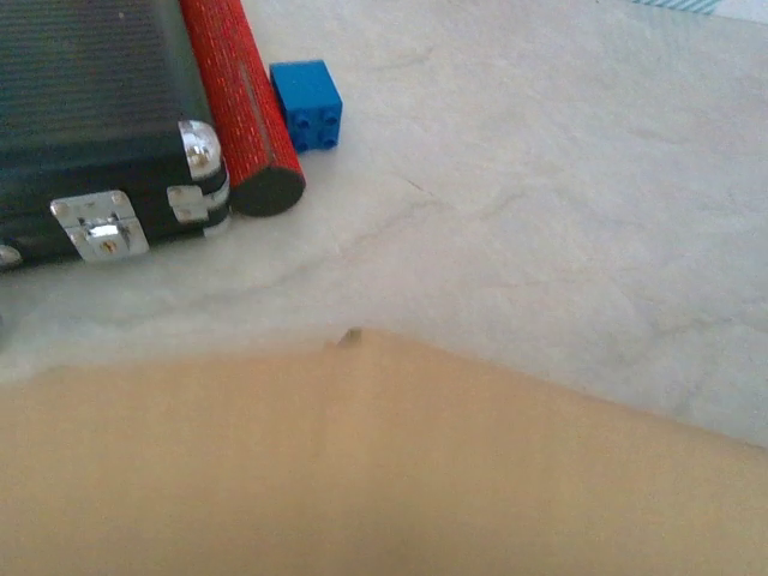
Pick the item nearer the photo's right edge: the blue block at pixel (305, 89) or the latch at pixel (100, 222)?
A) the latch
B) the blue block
B
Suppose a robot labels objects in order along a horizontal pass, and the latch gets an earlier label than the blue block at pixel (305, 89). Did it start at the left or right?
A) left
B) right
A
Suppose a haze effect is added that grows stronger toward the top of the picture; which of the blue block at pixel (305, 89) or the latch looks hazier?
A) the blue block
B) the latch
A
